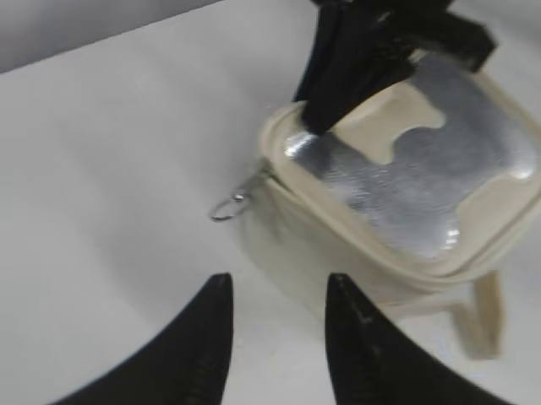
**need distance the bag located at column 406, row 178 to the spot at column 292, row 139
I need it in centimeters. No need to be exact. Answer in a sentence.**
Measured point to point, the bag located at column 406, row 178 and the spot at column 292, row 139 are 8 cm apart.

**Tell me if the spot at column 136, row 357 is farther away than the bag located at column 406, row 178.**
Nope.

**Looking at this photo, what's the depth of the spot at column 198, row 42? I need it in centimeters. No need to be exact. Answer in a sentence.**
The photo places the spot at column 198, row 42 at a depth of 50 cm.

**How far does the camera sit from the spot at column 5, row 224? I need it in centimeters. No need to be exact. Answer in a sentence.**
The camera depth at the spot at column 5, row 224 is 35 cm.

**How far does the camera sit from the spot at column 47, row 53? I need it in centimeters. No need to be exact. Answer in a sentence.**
The camera is separated from the spot at column 47, row 53 by 51 cm.

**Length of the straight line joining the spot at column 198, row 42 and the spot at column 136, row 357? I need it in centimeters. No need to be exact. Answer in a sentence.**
Measured in 3D, the distance from the spot at column 198, row 42 to the spot at column 136, row 357 is 47 cm.

